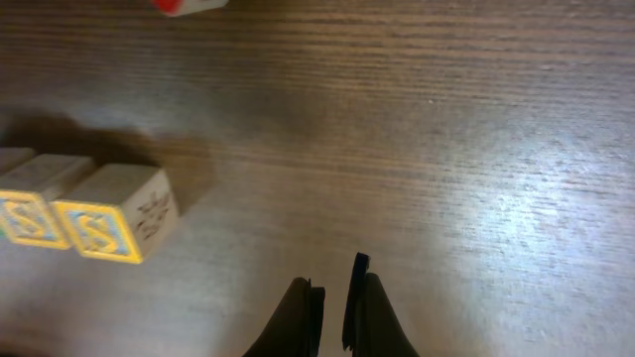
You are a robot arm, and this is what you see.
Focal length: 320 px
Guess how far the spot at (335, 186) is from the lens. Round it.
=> Its depth is about 13 centimetres.
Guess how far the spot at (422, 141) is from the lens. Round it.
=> Its depth is about 12 centimetres.
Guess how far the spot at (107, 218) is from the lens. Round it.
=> Its depth is about 12 centimetres.
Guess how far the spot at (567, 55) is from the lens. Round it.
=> Its depth is about 9 centimetres.
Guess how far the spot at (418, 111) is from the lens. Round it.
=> Its depth is about 11 centimetres.
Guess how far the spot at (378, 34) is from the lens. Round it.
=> Its depth is about 10 centimetres.
